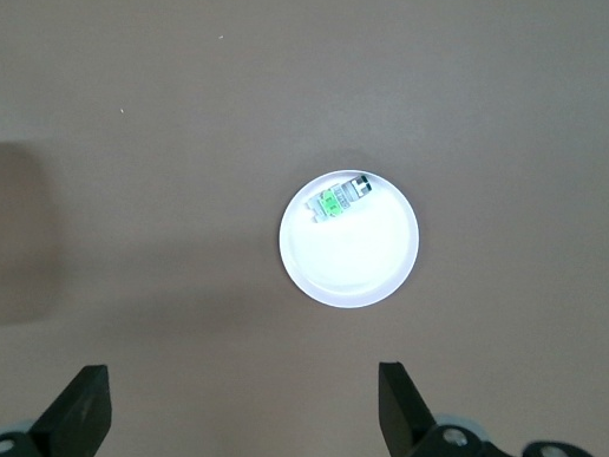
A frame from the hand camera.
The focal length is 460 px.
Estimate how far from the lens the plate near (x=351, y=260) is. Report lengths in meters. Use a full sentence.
Measured from the camera, the plate near (x=351, y=260) is 0.621 meters away.

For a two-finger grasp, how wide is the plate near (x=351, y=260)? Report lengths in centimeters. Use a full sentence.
The width across the plate near (x=351, y=260) works out to 18.3 centimeters.

